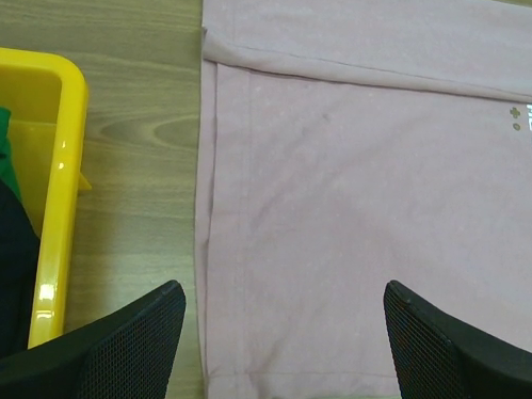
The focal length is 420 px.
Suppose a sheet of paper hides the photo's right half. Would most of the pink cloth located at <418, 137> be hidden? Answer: Yes.
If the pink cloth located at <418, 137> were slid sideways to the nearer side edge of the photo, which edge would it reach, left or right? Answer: Right.
